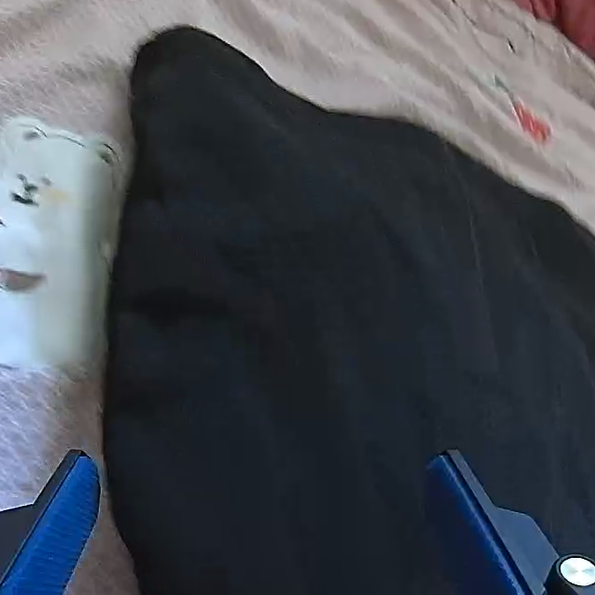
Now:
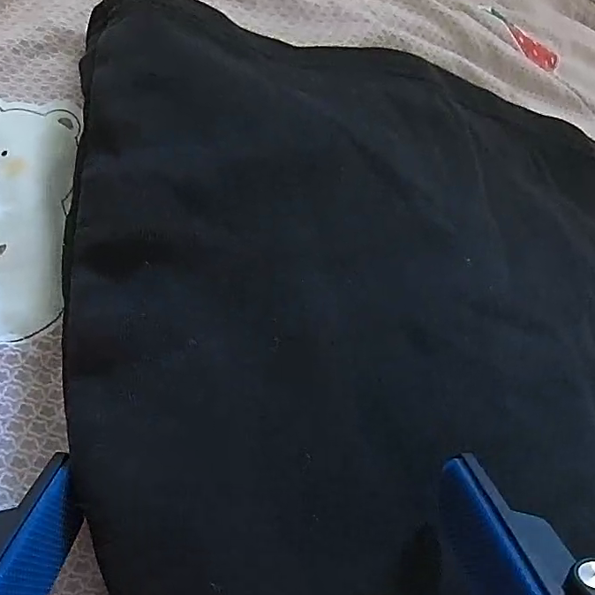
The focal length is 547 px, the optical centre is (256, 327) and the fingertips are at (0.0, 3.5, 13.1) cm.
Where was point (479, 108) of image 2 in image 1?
[479, 182]
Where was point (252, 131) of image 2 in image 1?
[280, 189]
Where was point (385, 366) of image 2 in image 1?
[387, 429]
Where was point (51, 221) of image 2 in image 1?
[90, 256]
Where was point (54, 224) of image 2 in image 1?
[93, 260]
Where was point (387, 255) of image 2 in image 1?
[396, 329]
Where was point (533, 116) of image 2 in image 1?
[525, 193]
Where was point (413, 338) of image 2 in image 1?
[409, 400]
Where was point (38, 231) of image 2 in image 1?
[77, 265]
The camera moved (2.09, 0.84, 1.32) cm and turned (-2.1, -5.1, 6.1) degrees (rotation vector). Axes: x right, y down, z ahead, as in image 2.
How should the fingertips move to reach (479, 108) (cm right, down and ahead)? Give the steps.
In image 1: (479, 182)
Lens distortion: too large to triangulate
Depth by eye ≈ 21.3 cm
Right of the camera ≈ 9.8 cm
Down from the camera ≈ -9.7 cm
Offset = (right, down, depth) - fingertips = (9.8, -9.7, 21.3) - (0.0, 3.5, 13.1) = (9.8, -13.2, 8.2) cm
If I closed now, would that point be between the fingertips? no
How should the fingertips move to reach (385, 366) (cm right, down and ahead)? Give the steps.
In image 1: (387, 429)
Lens distortion: small
Without the rotation = (387, 429) rotated by (2.1, 5.1, -6.1) degrees = (448, 393)
Disparity in x = 448 - 385 = 63 px
Pixels from centre = 448 - 256 = 192 px
Depth = (focal length · move right - pixels from centre · move ahead) / disparity = (547 · 2.09 - 192 · 1.32) / 63 = (1143.23 - 253.44) / 63 = 889.79 / 63 = 14.1 cm
Right of the camera = (x - centre x) · depth / focal length = (385 - 256) · 14.1 / 547 = 3.3 cm
Down from the camera = (y - centre y) · depth / focal length = (366 - 327) · 14.1 / 547 = 1.0 cm
Offset = (right, down, depth) - fingertips = (3.3, 1.0, 14.1) - (0.0, 3.5, 13.1) = (3.3, -2.5, 1.0) cm
If I closed now, would that point be between the fingertips? no
